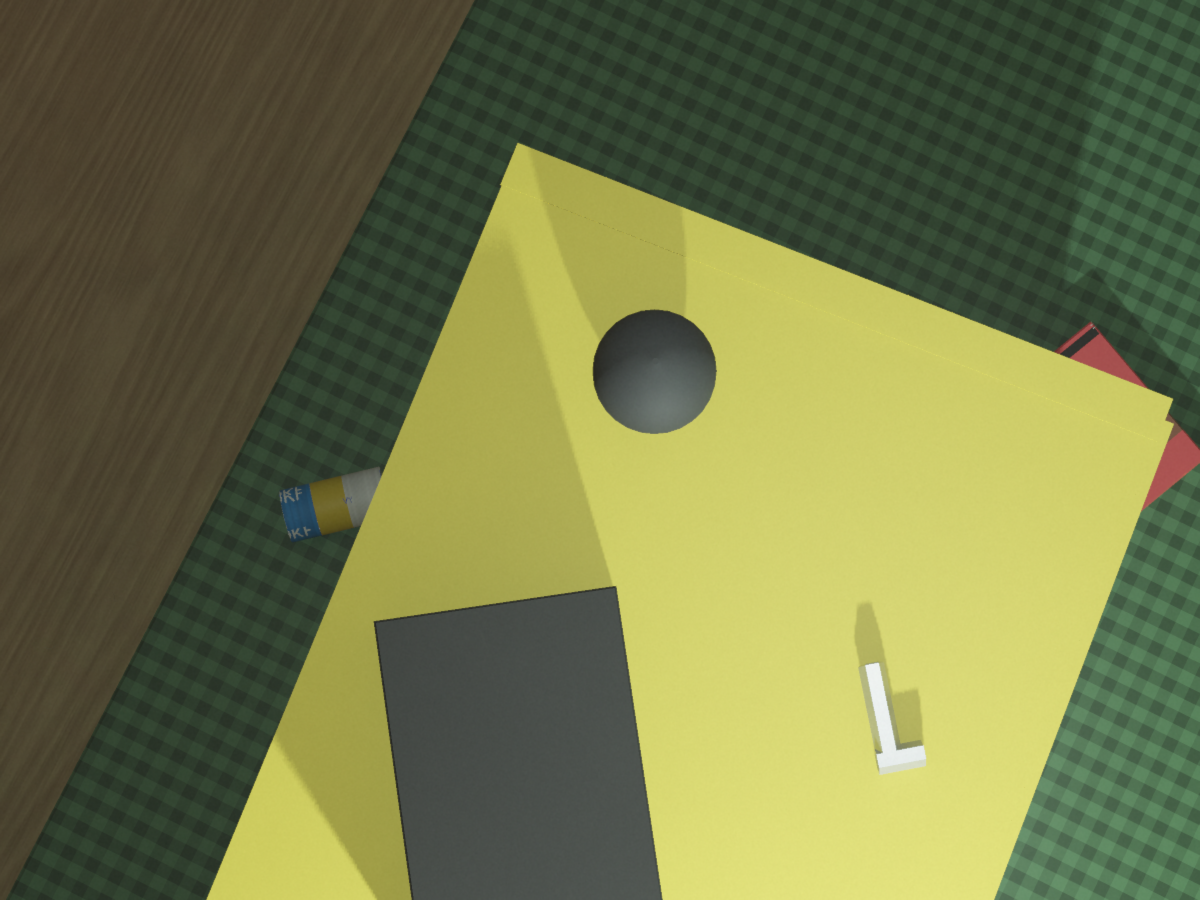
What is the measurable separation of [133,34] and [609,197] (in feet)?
3.63

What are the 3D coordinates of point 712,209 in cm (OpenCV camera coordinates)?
(5.6, -11.9, 154.3)

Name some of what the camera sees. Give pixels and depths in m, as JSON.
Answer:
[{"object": "battery", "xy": [328, 504], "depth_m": 1.496}]

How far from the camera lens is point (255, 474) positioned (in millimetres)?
1525

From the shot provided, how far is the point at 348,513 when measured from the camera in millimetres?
1498

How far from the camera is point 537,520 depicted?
44.23 inches

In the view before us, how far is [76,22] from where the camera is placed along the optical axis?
2.18 metres

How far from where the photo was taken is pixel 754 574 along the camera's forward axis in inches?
44.12

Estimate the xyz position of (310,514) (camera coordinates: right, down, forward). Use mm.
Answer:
(-139, 31, 1496)

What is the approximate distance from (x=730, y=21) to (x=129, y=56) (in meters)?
0.74

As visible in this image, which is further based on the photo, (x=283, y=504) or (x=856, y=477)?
(x=283, y=504)

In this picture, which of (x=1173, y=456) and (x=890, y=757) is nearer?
(x=890, y=757)

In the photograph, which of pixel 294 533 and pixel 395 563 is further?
pixel 294 533

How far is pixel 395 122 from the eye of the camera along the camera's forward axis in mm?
2169

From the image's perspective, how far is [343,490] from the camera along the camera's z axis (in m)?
1.50

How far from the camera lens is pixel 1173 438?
58.96 inches

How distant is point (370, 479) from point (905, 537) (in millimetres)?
437

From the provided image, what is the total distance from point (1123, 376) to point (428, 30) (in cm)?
81.3
